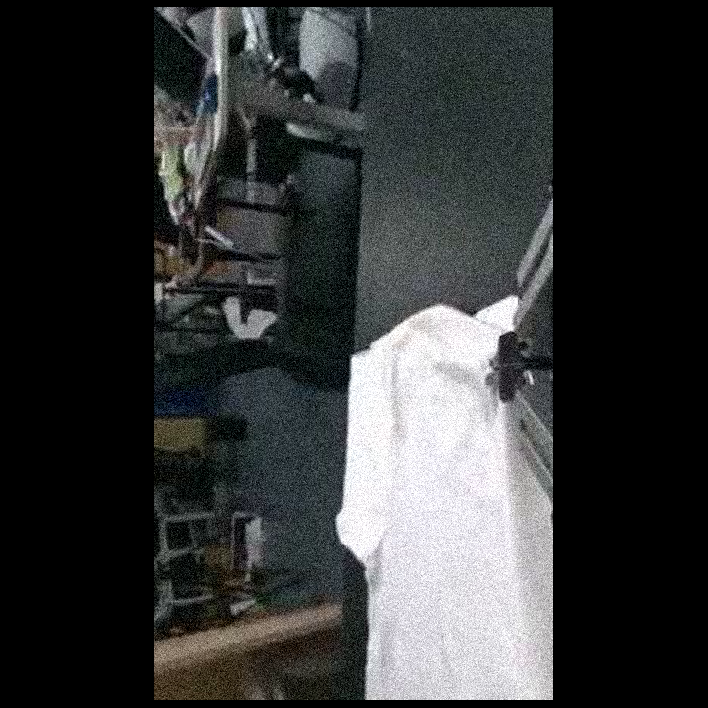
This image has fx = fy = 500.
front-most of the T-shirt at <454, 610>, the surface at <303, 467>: the T-shirt at <454, 610>
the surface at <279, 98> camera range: 1.53 m
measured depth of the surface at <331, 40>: 2.58 m
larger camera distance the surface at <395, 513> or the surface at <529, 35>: the surface at <395, 513>
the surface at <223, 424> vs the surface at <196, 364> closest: the surface at <196, 364>
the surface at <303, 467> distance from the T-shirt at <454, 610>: 3.18 m
